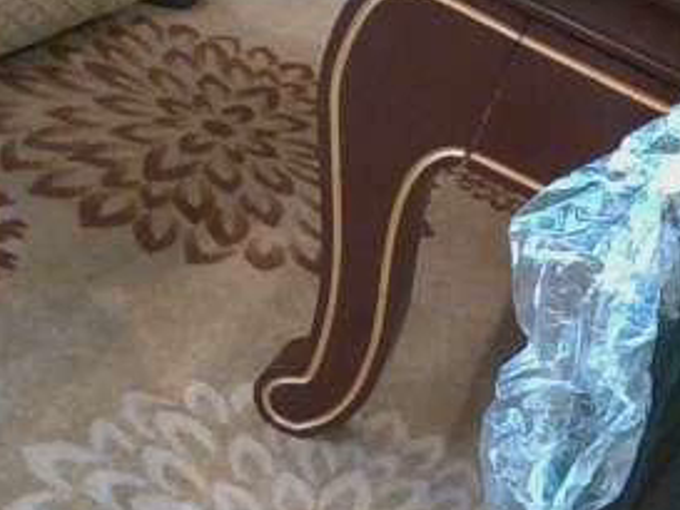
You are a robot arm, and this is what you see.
<question>Depth to point (469, 250), please.</question>
<answer>47.9 in.</answer>
<question>Order the table seen at (422, 130) and point (145, 182) by distance to the camera: which is closest?</question>
<answer>The table seen at (422, 130).</answer>
<question>Who is nearer to the camera, point (153, 237) or point (98, 43)?</question>
<answer>Point (153, 237).</answer>
<question>Tell me how far into the scene point (337, 227) sits, measured from the camera.</question>
<answer>29.9 in.</answer>
